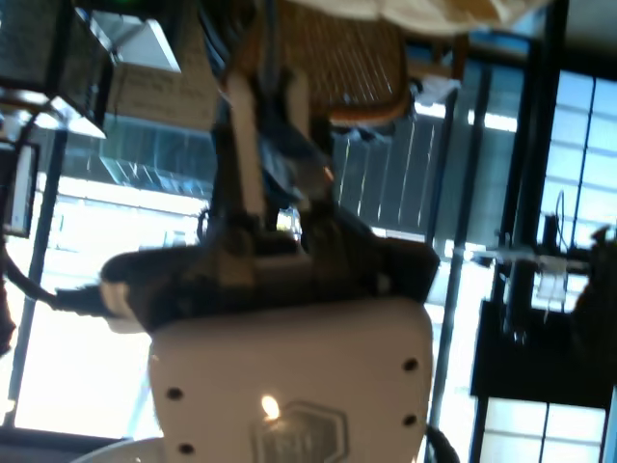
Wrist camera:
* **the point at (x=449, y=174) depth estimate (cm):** 309
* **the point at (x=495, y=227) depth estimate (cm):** 308
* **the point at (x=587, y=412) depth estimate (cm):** 282
